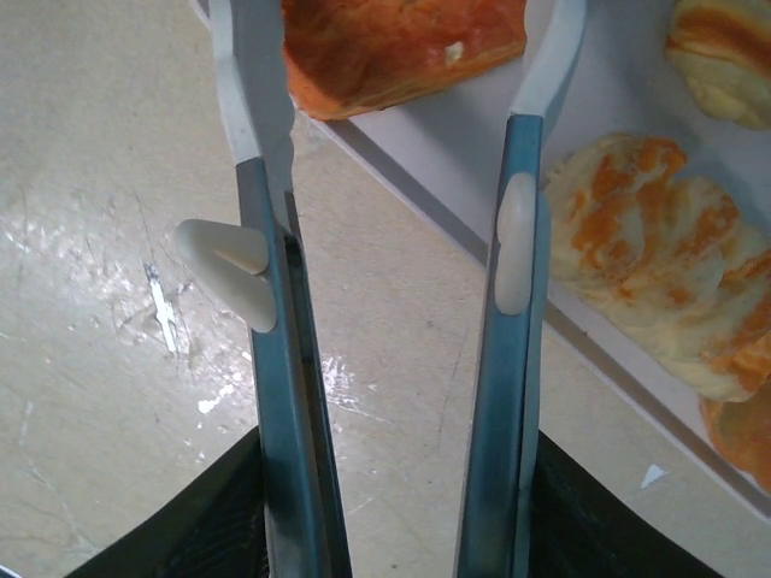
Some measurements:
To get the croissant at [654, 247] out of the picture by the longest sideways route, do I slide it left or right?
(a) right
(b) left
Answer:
(b)
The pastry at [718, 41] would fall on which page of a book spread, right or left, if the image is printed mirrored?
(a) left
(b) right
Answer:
(a)
